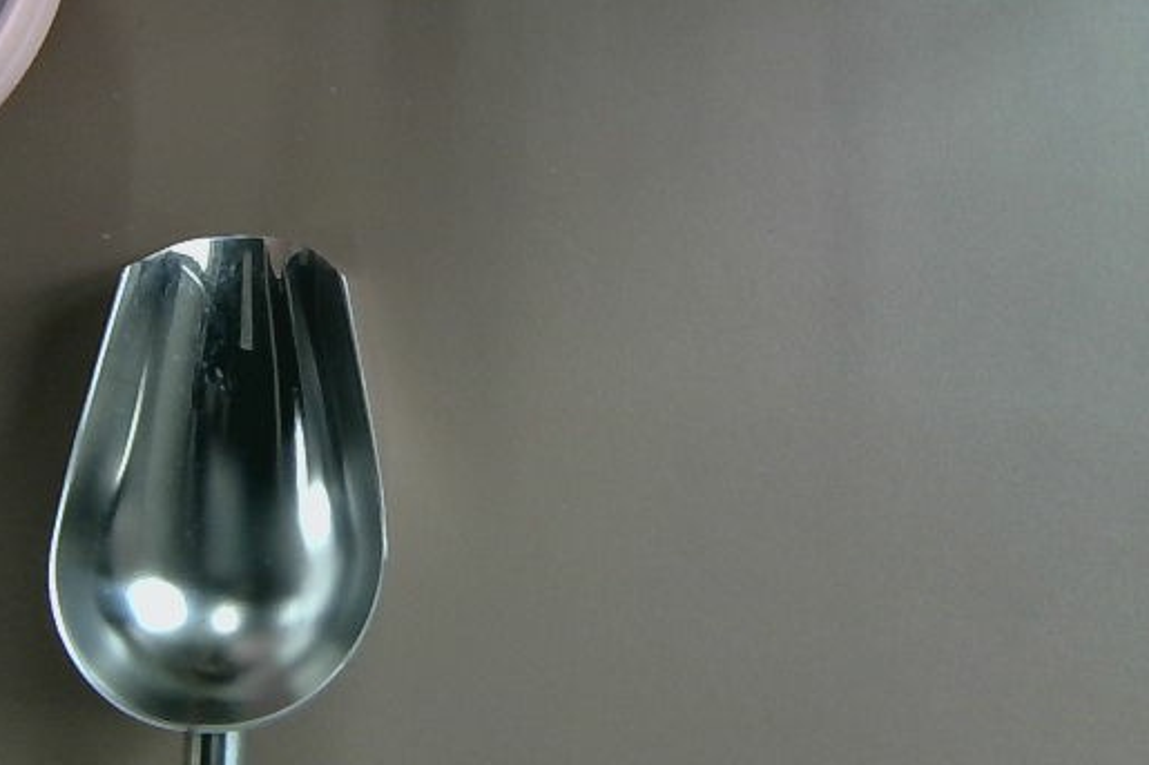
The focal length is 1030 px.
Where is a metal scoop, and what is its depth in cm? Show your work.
Pixel: (219, 531)
Endpoints: (173, 728), (292, 250)
Size in pixels = √((292 - 173)² + (728 - 250)²) = 493 px
Real size ≈ 14.6 cm
Distance from the camera = focal length × real size / size in pixels = 1030 × 14.6 / 493 = 30.5 cm
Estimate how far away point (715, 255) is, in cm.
34.8
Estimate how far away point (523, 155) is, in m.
0.35
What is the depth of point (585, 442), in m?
0.34
